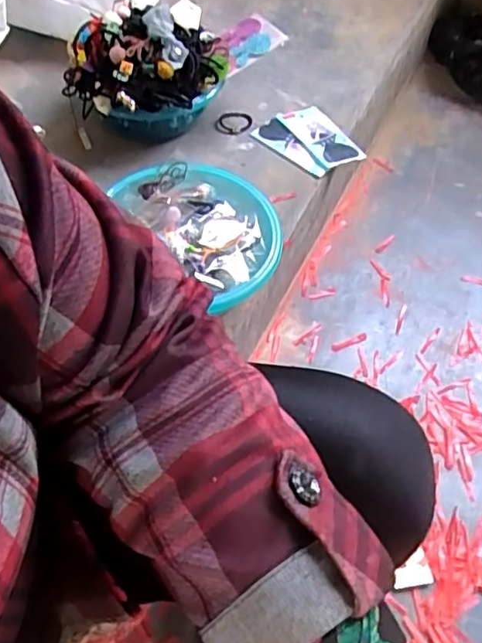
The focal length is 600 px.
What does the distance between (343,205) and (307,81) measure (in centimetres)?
23.1

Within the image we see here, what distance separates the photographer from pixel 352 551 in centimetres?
25.5

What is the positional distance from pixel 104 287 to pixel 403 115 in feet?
3.770

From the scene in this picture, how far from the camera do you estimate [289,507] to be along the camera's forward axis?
26.0cm

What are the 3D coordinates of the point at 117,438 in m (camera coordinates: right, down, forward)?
(-0.060, 0.057, 0.289)

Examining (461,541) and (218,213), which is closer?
(218,213)

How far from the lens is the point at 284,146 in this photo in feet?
2.971

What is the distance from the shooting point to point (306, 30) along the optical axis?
108.5cm

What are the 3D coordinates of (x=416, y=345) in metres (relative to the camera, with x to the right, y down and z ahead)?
(0.274, 0.036, 0.941)

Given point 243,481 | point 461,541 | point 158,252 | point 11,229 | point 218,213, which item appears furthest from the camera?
point 461,541

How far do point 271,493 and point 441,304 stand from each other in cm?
81.0

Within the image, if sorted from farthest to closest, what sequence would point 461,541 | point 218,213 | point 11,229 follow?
point 461,541 → point 218,213 → point 11,229

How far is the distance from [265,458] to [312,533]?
0.039 metres

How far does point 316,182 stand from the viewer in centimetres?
85.0

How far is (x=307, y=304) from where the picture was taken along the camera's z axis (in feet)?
3.219

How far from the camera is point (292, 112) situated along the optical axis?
0.954m

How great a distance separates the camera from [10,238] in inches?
8.05

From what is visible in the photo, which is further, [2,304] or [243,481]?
[243,481]

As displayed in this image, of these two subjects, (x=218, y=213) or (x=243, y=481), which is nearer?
(x=243, y=481)

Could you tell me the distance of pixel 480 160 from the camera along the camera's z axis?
1192mm

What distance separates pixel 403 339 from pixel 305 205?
0.915 ft

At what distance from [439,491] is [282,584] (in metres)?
0.623

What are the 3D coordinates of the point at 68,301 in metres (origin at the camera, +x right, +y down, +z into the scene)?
(-0.074, -0.008, 0.252)
